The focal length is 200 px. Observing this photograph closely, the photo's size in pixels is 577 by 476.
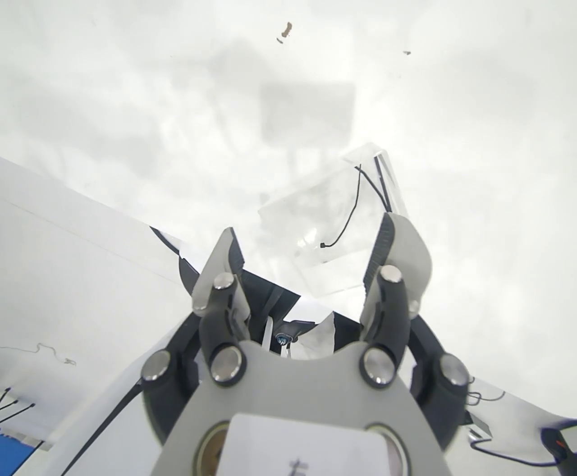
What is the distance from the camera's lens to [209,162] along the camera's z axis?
0.586ft

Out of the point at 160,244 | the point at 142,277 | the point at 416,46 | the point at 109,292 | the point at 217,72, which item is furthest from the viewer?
the point at 109,292

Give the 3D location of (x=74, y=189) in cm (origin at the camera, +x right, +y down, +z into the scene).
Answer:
(-24.6, -3.6, 21.3)

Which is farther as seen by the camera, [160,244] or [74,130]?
[160,244]

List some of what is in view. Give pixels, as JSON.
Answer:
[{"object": "clear box", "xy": [311, 235]}]

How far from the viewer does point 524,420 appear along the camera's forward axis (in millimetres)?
1342

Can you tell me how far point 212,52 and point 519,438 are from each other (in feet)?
8.825

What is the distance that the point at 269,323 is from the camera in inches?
25.33

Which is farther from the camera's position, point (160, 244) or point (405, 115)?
point (160, 244)

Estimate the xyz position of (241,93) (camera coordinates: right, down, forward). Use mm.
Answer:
(-48, -96, 149)

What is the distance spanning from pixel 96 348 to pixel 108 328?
54.1 cm

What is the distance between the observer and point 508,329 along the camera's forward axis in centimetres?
20.9

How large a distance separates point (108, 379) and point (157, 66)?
11.836 ft

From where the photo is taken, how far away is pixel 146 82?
0.156m

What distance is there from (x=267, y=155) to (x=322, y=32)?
8.7 cm

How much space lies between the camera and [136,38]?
0.144 metres

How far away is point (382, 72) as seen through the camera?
130 mm

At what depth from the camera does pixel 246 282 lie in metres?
0.655
